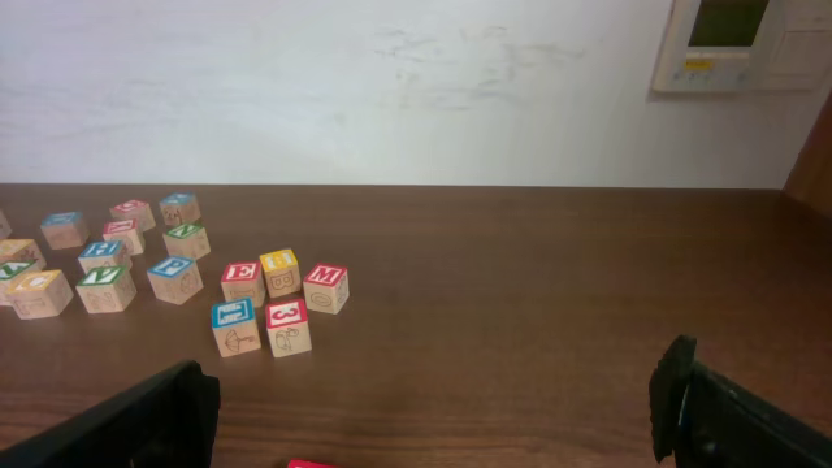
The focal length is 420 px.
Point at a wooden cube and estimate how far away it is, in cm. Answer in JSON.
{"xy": [235, 330], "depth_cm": 32.3}
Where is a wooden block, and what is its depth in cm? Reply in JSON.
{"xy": [325, 281], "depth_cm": 36.7}
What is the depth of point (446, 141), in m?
0.60
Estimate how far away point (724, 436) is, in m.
0.07
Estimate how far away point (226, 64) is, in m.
0.55
